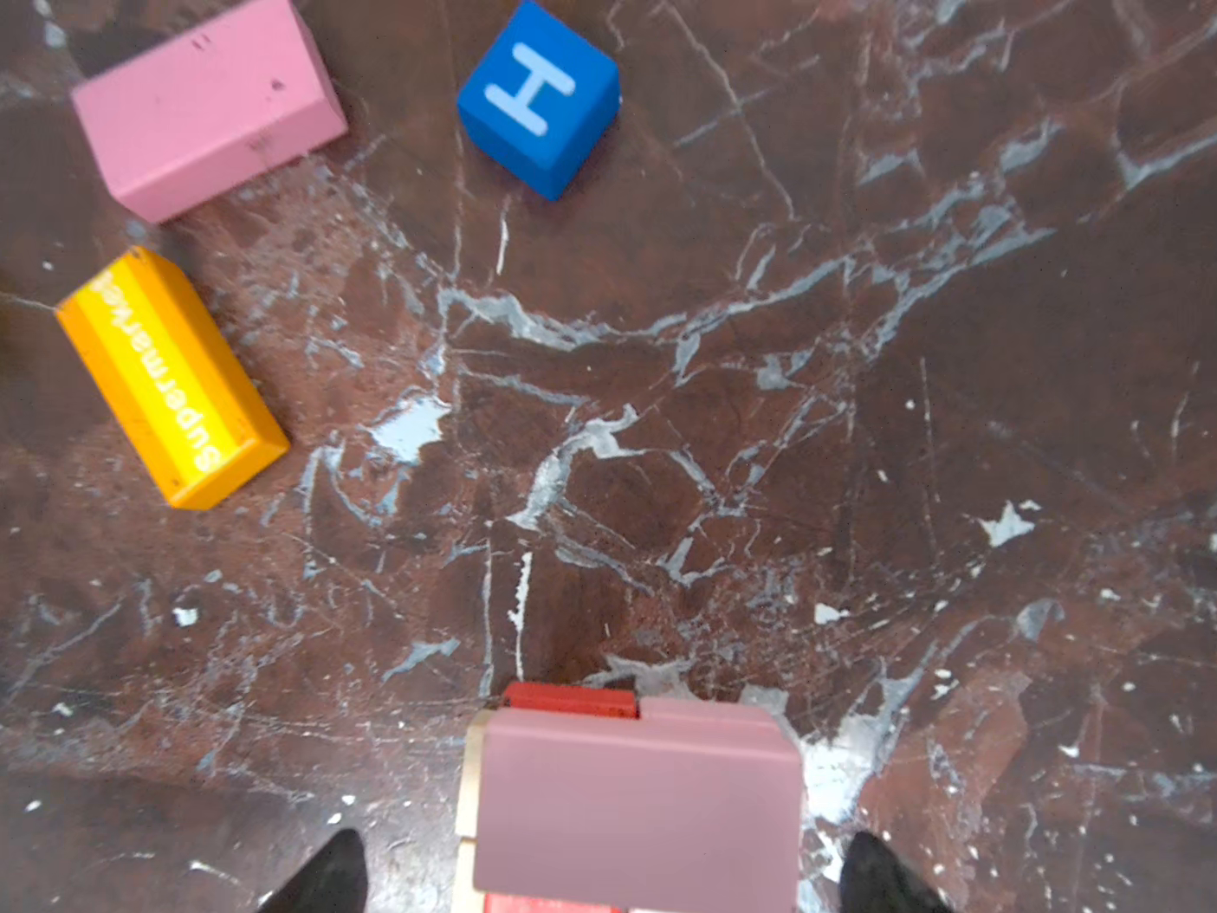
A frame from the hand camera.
Q: Is a small leftward camera yaw a good way to centre the pink block at pixel [223, 102]?
A: Yes
Q: Sweeping the pink block at pixel [223, 102] away from the blue cube at pixel [540, 95] means moving it which way in the image, right or left?
A: Left
Q: A tray lid slides in from the camera's right side. Which is hidden last: the orange Supermarket block at pixel [194, 417] or the blue cube at pixel [540, 95]?
A: The orange Supermarket block
Q: With y measured downward from the top of the image, whose center has the lower y number, the orange Supermarket block at pixel [194, 417] or the blue cube at pixel [540, 95]?
A: The blue cube
